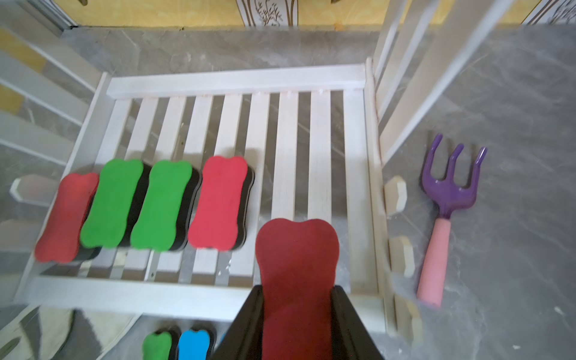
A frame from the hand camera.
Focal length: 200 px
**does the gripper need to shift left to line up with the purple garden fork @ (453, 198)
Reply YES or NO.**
NO

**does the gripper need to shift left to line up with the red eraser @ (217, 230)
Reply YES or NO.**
YES

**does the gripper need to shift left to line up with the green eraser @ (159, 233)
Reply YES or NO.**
YES

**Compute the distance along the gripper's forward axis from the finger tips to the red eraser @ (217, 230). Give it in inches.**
2.3 in

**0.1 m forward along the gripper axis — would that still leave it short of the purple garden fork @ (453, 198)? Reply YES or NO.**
YES

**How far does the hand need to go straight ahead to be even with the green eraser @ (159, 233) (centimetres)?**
6.0 cm

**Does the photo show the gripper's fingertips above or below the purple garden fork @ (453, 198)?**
below

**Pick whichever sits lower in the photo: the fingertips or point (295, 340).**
point (295, 340)

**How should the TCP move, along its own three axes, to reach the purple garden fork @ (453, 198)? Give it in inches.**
right by 8.6 in, down by 2.3 in and forward by 7.2 in

